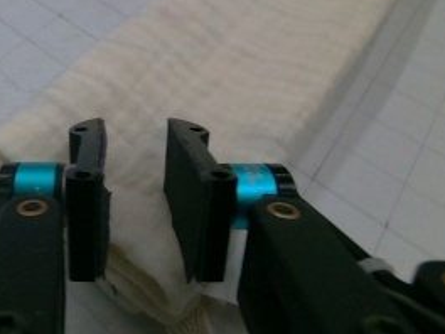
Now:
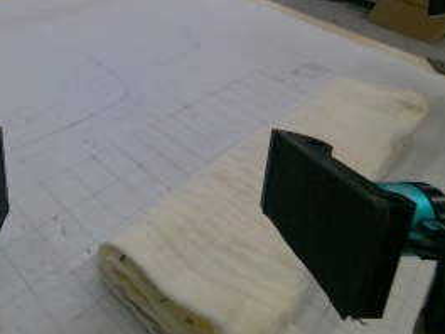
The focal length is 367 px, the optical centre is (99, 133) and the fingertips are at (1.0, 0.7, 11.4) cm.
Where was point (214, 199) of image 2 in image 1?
[156, 53]
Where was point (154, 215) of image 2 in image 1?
[67, 87]
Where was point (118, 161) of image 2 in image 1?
[29, 13]
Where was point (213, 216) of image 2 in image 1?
[151, 83]
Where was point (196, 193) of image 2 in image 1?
[130, 43]
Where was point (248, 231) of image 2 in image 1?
[199, 103]
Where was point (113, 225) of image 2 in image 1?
[18, 103]
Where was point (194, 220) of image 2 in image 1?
[124, 90]
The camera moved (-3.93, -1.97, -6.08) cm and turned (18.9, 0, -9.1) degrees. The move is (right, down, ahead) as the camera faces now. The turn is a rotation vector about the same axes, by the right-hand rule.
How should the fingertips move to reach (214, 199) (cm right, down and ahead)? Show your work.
Same point in image 1: (156, 53)
Lens distortion: small
Corrected for the turn = (156, 53) rotated by (-18.9, 0, 9.1) degrees = (157, 185)
Parallax in x = 157 - 214 = -57 px
Pixels from centre = 157 - 99 = 58 px
Depth = (focal length * move right - pixels from centre * move ahead) / parallax = (367 * (-3.93) - 58 * (-6.08)) / (-57) = (-1442.31 - (-352.64)) / (-57) = -1089.67 / (-57) = 19.1 cm
Right of the camera = (x - centre x) * depth / focal length = (214 - 99) * 19.1 / 367 = 6.0 cm
Down from the camera = (y - centre y) * depth / focal length = (199 - 133) * 19.1 / 367 = 3.4 cm
Offset = (right, down, depth) - fingertips = (6.0, 3.4, 19.1) - (1.0, 0.7, 11.4) = (5.0, 2.7, 7.7) cm
Between the fingers? no
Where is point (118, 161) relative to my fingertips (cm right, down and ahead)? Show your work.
Same point in image 1: (29, 13)
Lens distortion: small
Corrected for the turn = (29, 13) rotated by (-18.9, 0, 9.1) degrees = (42, 129)
Parallax in x = 42 - 118 = -76 px
Pixels from centre = 42 - 99 = -57 px
Depth = (focal length * move right - pixels from centre * move ahead) / parallax = (367 * (-3.93) - (-57) * (-6.08)) / (-76) = (-1442.31 - 346.56) / (-76) = -1788.87 / (-76) = 23.5 cm
Right of the camera = (x - centre x) * depth / focal length = (118 - 99) * 23.5 / 367 = 1.2 cm
Down from the camera = (y - centre y) * depth / focal length = (161 - 133) * 23.5 / 367 = 1.8 cm
Offset = (right, down, depth) - fingertips = (1.2, 1.8, 23.5) - (1.0, 0.7, 11.4) = (0.2, 1.1, 12.1) cm
Between the fingers? no
